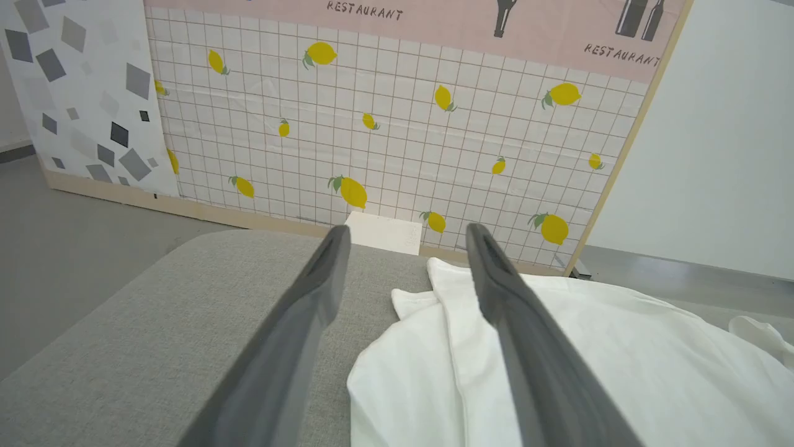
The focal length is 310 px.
Would the garment near (x=698, y=388) sit on the right once the photo is rotated through 180 degrees?
No
Would the garment near (x=698, y=388) be in the half of this photo touching the neighbouring image if the neighbour went on the left?
No
